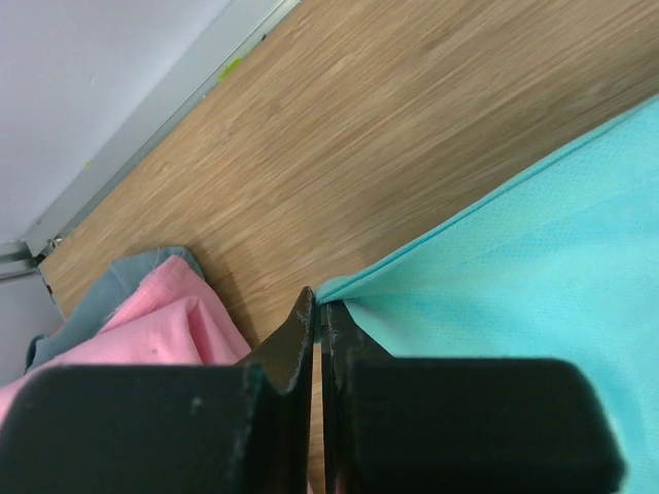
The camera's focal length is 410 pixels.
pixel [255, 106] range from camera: 0.20 m.
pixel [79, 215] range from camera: 0.31 m.
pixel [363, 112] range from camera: 0.18 m.
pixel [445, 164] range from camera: 0.17 m.
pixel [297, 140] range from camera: 0.20 m.
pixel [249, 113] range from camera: 0.21 m.
